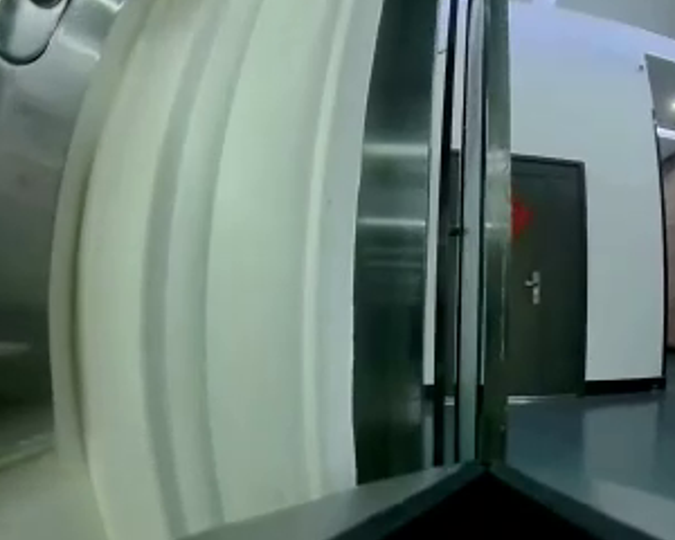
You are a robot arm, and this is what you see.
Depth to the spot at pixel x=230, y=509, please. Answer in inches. 5.3in from the camera.
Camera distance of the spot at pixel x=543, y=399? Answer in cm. The depth is 242.0cm.
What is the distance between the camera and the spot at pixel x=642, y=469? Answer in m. The spot at pixel x=642, y=469 sits about 1.033m away.
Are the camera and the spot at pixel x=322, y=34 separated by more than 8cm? yes
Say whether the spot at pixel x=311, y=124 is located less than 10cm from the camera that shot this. no
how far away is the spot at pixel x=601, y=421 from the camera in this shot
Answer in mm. Maybe 1699mm.
